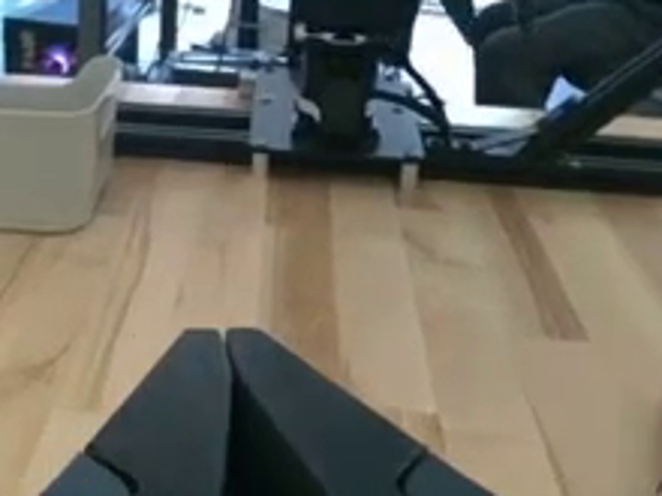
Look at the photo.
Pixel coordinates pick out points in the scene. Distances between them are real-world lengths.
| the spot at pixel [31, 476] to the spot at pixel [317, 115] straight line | 16.0 in |
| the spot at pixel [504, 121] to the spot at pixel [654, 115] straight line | 5.9 in |
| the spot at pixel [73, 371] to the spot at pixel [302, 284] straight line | 6.2 in |
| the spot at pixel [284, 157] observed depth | 28.3 in |
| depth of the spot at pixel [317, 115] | 28.9 in |
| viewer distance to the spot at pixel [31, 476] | 15.6 in |
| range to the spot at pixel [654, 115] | 34.6 in |
